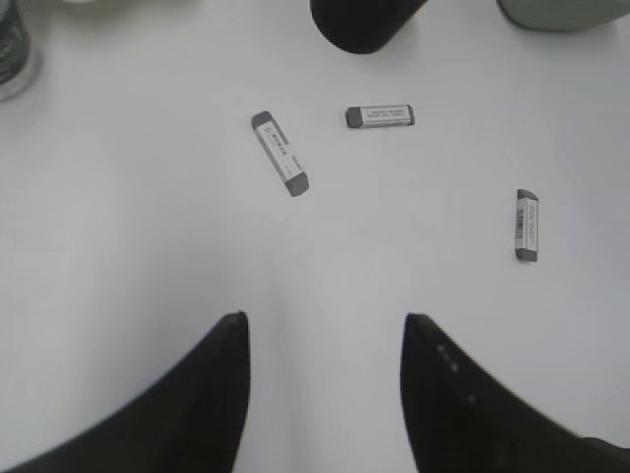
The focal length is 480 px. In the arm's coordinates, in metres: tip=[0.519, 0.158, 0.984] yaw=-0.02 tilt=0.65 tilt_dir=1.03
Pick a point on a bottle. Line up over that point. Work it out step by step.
Bottle: at (541, 17)
Where the gripper would land: (203, 322)
Error right in the picture: about 0.291 m
Error up in the picture: about 0.277 m
Picture right, in the arm's axes = (cos(yaw), sin(yaw)) = (cos(-0.02), sin(-0.02)) = (1.000, -0.020)
Picture up, in the arm's axes = (-sin(yaw), cos(yaw)) = (0.020, 1.000)
Move = error right * picture right + error up * picture up = 0.291 * (1.000, -0.020) + 0.277 * (0.020, 1.000) = (0.297, 0.271) m
New position = tip + move = (0.519, 0.158) + (0.297, 0.271) = (0.816, 0.429) m
Distance to move = sqrt(0.297^2 + 0.271^2) = 0.402 m
Lined up to begin with (within 0.02 m)? 0.402 >= 0.02, so no
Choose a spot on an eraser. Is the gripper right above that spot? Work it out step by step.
Eraser: at (272, 138)
Where the gripper would land: (203, 322)
Error right in the picture: about 0.040 m
Error up in the picture: about 0.131 m
Picture right, in the arm's axes = (cos(yaw), sin(yaw)) = (cos(-0.02), sin(-0.02)) = (1.000, -0.020)
Picture up, in the arm's axes = (-sin(yaw), cos(yaw)) = (0.020, 1.000)
Move = error right * picture right + error up * picture up = 0.040 * (1.000, -0.020) + 0.131 * (0.020, 1.000) = (0.043, 0.130) m
New position = tip + move = (0.519, 0.158) + (0.043, 0.130) = (0.562, 0.288) m
Distance to move = sqrt(0.043^2 + 0.130^2) = 0.137 m
Lined up (within 0.02 m)? 0.137 >= 0.02, so no
